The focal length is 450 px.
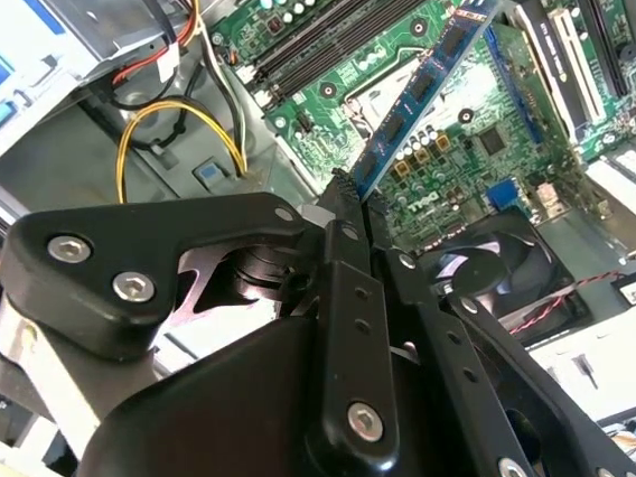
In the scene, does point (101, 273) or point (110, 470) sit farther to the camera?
point (101, 273)

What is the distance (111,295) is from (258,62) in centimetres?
26.9

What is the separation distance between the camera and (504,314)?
26.0cm

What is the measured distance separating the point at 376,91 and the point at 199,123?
138 millimetres

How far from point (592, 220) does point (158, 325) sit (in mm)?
321

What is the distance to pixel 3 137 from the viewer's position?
0.191 metres

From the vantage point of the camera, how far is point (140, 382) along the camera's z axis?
2.79 inches

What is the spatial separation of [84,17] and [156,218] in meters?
0.142

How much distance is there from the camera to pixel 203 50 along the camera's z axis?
0.980 feet

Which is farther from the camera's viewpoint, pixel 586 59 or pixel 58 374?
pixel 586 59

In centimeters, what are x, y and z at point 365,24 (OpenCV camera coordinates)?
(3.2, -14.3, 29.5)

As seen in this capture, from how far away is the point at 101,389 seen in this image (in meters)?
0.067

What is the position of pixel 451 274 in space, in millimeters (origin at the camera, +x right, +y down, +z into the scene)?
(93, 25, 310)

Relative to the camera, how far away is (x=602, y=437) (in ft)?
0.285

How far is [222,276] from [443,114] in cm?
27.2

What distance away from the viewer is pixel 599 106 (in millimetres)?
313

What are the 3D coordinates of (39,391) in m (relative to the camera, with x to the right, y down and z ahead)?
(-0.047, 0.026, 0.074)

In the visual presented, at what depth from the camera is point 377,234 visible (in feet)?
0.444

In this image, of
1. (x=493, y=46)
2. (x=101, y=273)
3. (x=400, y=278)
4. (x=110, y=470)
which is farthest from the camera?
(x=493, y=46)

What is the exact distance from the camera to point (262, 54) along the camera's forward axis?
304 millimetres

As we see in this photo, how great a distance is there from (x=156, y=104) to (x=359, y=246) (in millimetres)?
231

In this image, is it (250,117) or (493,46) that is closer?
(493,46)

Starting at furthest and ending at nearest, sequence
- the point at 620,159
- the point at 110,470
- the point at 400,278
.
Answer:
1. the point at 620,159
2. the point at 400,278
3. the point at 110,470
